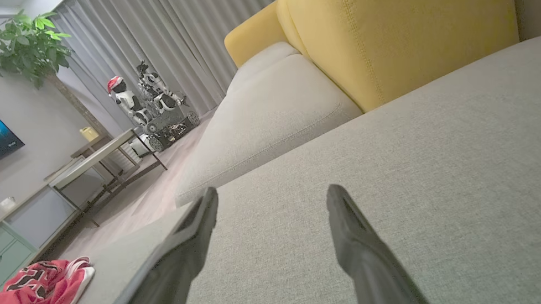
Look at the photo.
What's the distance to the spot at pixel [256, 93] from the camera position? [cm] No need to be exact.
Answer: Around 110 cm
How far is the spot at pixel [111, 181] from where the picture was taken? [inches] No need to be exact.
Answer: Around 117 in
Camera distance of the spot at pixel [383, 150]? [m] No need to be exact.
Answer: Around 0.33 m
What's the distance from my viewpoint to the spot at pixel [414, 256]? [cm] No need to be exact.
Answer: Around 20 cm
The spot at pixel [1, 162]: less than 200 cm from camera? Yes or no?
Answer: No
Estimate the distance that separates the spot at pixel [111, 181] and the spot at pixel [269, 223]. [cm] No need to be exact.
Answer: Around 318 cm
